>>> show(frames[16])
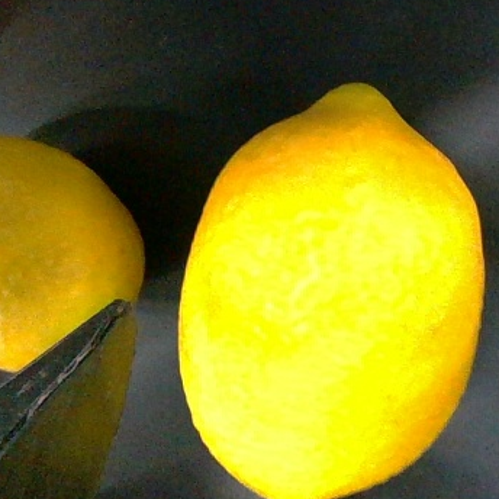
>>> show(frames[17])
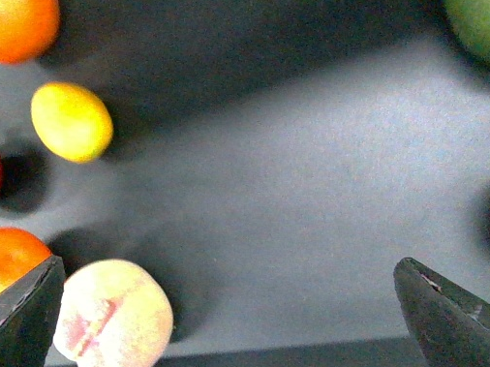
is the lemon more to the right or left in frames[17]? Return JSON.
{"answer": "left"}
